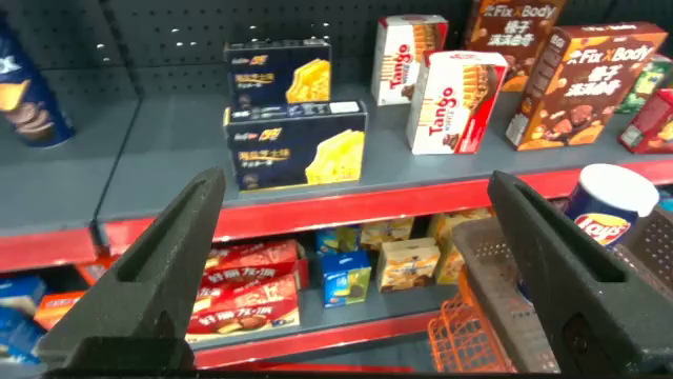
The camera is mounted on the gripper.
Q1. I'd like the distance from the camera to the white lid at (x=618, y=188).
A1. ~40 cm

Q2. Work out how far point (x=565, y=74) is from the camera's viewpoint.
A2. ~45 cm

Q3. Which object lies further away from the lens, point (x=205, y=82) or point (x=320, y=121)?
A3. point (x=205, y=82)

